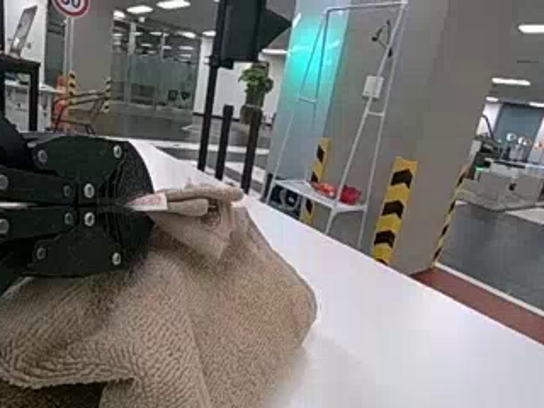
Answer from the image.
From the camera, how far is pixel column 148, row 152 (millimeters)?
I'd say 851 mm.

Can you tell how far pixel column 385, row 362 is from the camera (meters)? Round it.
0.27 m from the camera.

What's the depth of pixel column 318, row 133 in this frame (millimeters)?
2669 mm, roughly.

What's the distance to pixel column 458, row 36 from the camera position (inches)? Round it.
Looks like 79 in.

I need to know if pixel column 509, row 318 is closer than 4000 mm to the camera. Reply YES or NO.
YES.

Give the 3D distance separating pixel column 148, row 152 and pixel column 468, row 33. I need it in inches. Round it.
It comes to 81 in.

